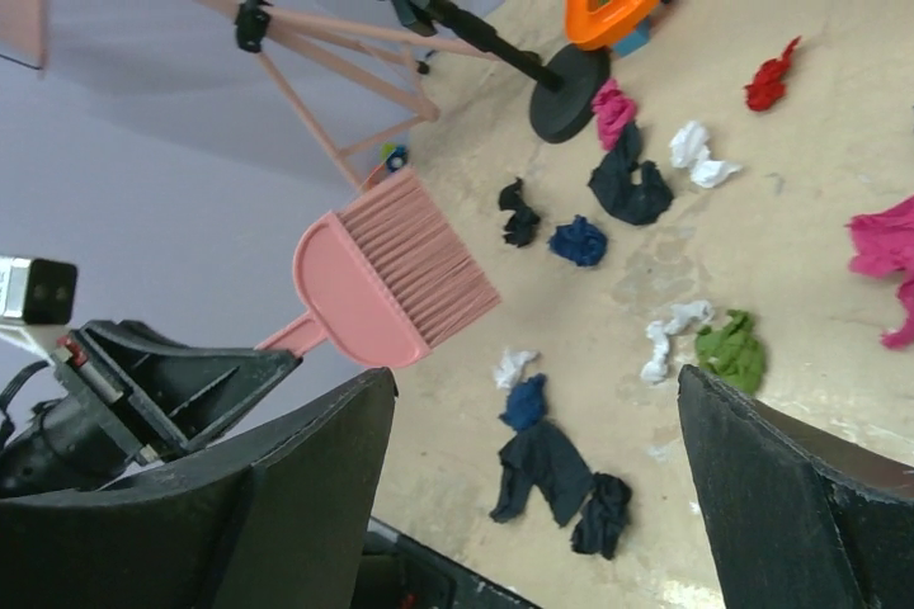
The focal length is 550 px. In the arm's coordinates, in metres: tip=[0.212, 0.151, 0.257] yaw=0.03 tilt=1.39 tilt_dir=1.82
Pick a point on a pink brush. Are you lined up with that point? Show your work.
Pink brush: pixel (394, 288)
Going straight down, the gripper lands at: (884, 495)
Error right in the picture: about -0.206 m
Error up in the picture: about 0.144 m
Picture right, in the arm's axes = (cos(yaw), sin(yaw)) = (cos(0.03), sin(0.03)) = (1.000, 0.030)
Picture up, in the arm's axes = (-sin(yaw), cos(yaw)) = (-0.030, 1.000)
Move = error right * picture right + error up * picture up = -0.206 * (1.000, 0.030) + 0.144 * (-0.030, 1.000) = (-0.210, 0.138) m
Target = tip + move = (0.212, 0.151) + (-0.210, 0.138) = (0.002, 0.289) m
Length of the move = sqrt((-0.210)^2 + 0.138^2) = 0.251 m
Lined up (within 0.02 m)? 0.251 >= 0.02, so no
